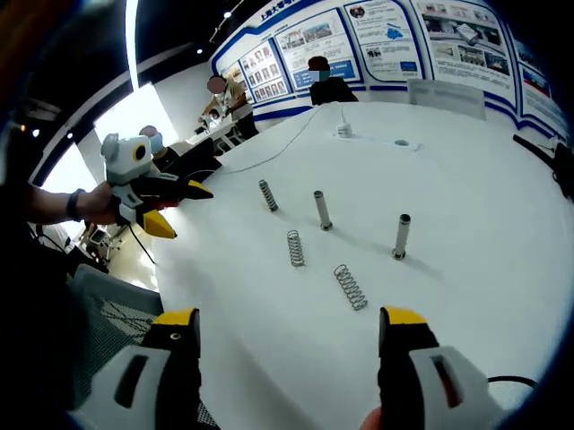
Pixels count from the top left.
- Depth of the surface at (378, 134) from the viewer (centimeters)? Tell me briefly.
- In camera coordinates, the surface at (378, 134) has a depth of 44.6 centimetres.
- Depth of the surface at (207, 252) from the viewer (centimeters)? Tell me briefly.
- In camera coordinates, the surface at (207, 252) has a depth of 30.1 centimetres.
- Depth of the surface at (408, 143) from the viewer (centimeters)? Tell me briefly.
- In camera coordinates, the surface at (408, 143) has a depth of 36.8 centimetres.
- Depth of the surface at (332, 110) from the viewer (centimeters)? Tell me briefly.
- In camera coordinates, the surface at (332, 110) has a depth of 82.2 centimetres.
